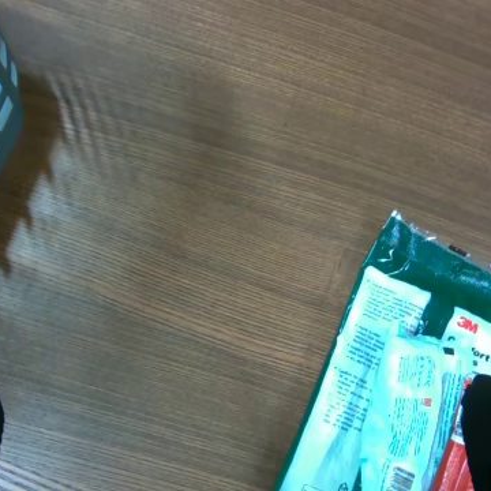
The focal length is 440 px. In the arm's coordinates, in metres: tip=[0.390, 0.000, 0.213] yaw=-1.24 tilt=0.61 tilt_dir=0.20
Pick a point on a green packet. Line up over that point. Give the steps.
Green packet: pixel (424, 291)
Spot straight below the gripper: (202, 339)
Offset right in the picture ≈ 0.162 m
Offset up in the picture ≈ 0.036 m
Picture right, in the arm's axes = (cos(yaw), sin(yaw)) = (cos(-1.24), sin(-1.24)) = (0.325, -0.946)
Picture up, in the arm's axes = (-sin(yaw), cos(yaw)) = (0.946, 0.325)
Move = offset right × picture right + offset up × picture up = 0.162 × (0.325, -0.946) + 0.036 × (0.946, 0.325) = (0.087, -0.142) m
New position = tip + move = (0.390, 0.000) + (0.087, -0.142) = (0.477, -0.142) m
Distance to move = √(0.087² + (-0.142)²) = 0.167 m
Already lined up (within 0.02 m)? 0.167 ≥ 0.02, so no
